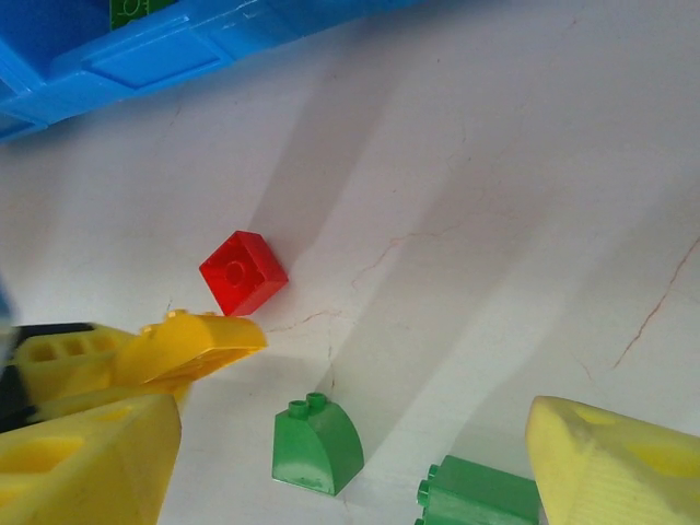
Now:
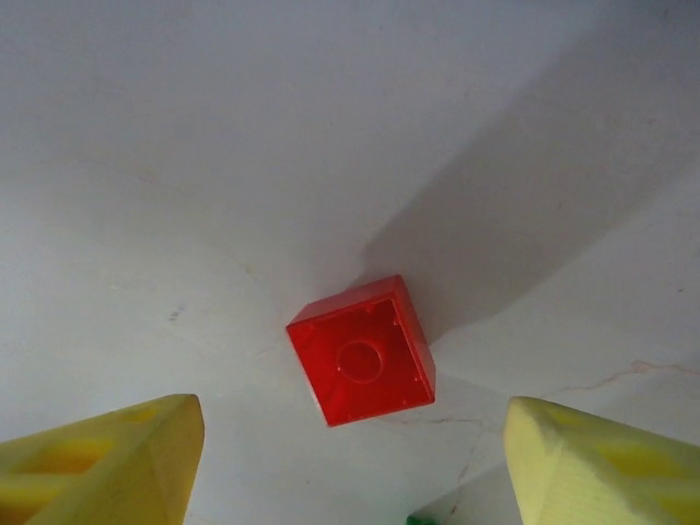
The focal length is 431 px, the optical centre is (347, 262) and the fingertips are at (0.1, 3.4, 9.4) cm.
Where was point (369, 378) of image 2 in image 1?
[238, 283]
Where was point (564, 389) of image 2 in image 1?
[362, 271]
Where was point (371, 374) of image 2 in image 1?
[239, 280]
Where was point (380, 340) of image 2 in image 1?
[243, 260]
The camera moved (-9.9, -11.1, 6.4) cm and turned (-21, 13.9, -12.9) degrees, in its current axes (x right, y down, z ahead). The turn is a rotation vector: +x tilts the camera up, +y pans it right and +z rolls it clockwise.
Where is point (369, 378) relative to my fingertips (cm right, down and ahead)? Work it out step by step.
In image 1: (238, 283)
Lens distortion: small
With the camera's turn undone = (238, 283) rotated by (21, -13.9, 12.9) degrees = (122, 71)
Parallax in y = 71 - 378 = -307 px
Pixels from centre = 71 - 262 = -191 px
Depth = (focal length * move down - pixels from centre * move ahead) / parallax = (431 * (-11.1) - (-191) * 6.4) / (-307) = (-4784.1 - (-1222.4)) / (-307) = -3561.7 / (-307) = 11.6 cm
Right of the camera = (x - centre x) * depth / focal length = (369 - 347) * 11.6 / 431 = 0.6 cm
Down from the camera = (y - centre y) * depth / focal length = (378 - 262) * 11.6 / 431 = 3.1 cm
From the fingertips = (right, down, depth) - fingertips = (0.6, 3.1, 11.6) - (0.1, 3.4, 9.4) = (0.5, -0.3, 2.2) cm
If I closed now, would that point be between the fingertips? no
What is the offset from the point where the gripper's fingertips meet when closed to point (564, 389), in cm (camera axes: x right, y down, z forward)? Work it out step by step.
In image 1: (362, 271)
Lens distortion: small
With the camera's turn undone = (362, 271) rotated by (21, -13.9, 12.9) degrees = (270, 97)
Parallax in x = 270 - 564 = -294 px
Pixels from centre = 270 - 347 = -77 px
Depth = (focal length * move right - pixels from centre * move ahead) / parallax = (431 * (-9.9) - (-77) * 6.4) / (-294) = (-4266.9 - (-492.8)) / (-294) = -3774.1 / (-294) = 12.8 cm
Right of the camera = (x - centre x) * depth / focal length = (564 - 347) * 12.8 / 431 = 6.4 cm
Down from the camera = (y - centre y) * depth / focal length = (389 - 262) * 12.8 / 431 = 3.8 cm
From the fingertips = (right, down, depth) - fingertips = (6.4, 3.8, 12.8) - (0.1, 3.4, 9.4) = (6.3, 0.4, 3.4) cm
If I closed now, would that point be between the fingertips? no
